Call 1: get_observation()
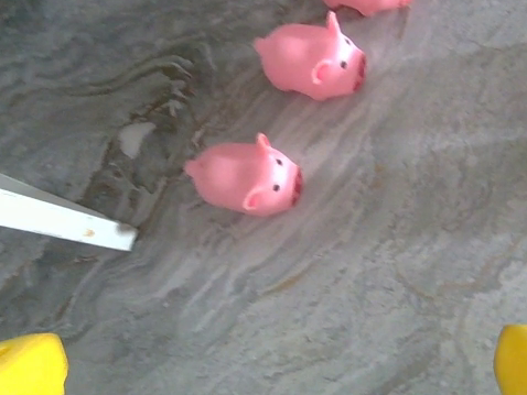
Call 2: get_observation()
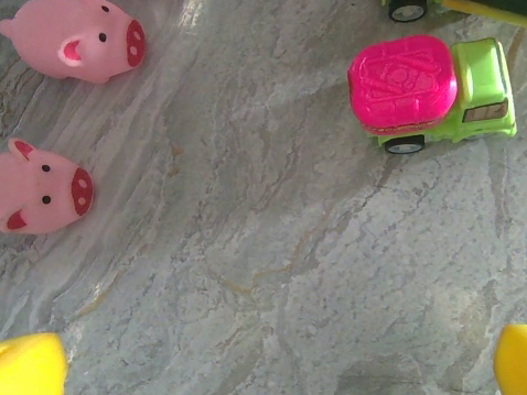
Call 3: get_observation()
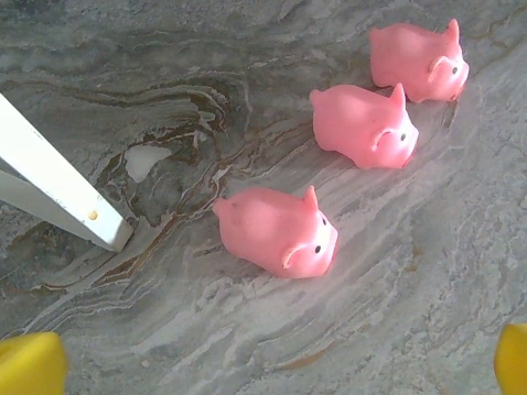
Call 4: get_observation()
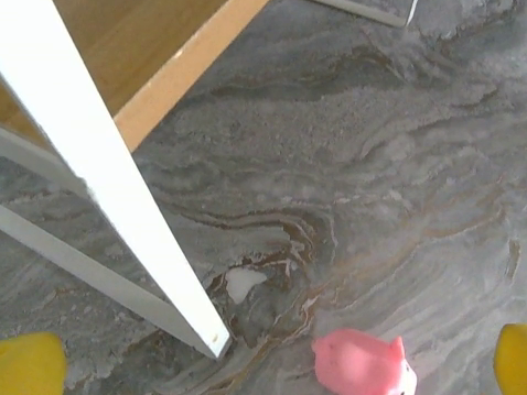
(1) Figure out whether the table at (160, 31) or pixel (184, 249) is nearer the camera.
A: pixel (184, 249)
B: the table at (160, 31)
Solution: B
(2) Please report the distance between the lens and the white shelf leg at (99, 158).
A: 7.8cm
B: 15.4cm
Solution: A
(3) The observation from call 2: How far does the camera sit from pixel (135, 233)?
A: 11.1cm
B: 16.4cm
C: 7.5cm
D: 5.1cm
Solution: B
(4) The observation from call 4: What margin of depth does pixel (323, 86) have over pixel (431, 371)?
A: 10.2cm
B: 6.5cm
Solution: A
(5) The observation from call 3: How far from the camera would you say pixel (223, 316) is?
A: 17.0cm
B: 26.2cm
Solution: A
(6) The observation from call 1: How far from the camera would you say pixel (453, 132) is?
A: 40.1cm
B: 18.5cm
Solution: B
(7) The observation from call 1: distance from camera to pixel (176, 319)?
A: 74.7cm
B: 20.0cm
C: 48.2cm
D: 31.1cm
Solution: B
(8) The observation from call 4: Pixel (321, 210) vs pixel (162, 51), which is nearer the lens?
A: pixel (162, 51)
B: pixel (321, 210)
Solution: A
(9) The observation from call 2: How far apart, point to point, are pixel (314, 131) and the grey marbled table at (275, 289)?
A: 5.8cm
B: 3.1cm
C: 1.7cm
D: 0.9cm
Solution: A
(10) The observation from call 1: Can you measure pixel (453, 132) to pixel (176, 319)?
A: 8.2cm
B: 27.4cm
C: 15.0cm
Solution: C
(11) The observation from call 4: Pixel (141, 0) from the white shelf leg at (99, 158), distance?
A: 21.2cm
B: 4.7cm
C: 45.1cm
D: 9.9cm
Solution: B
